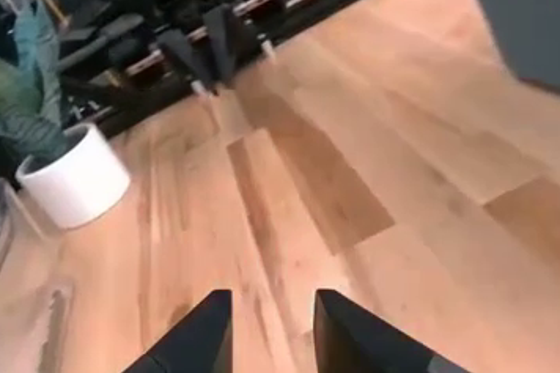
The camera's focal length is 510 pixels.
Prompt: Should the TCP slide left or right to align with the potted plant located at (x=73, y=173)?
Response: Left.

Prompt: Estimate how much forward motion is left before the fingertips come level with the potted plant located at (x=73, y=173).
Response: 40.6 centimetres.

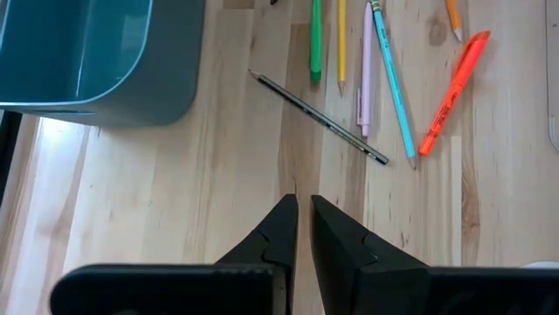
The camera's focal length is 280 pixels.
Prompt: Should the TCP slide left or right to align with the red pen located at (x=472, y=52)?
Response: Right.

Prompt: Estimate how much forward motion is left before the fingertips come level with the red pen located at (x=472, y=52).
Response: 19.2 centimetres.

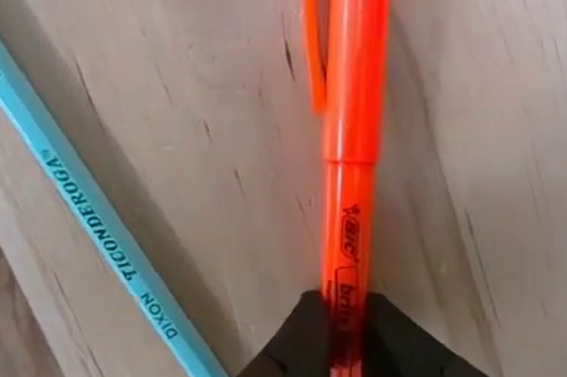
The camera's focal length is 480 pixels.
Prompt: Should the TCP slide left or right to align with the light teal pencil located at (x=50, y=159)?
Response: Left.

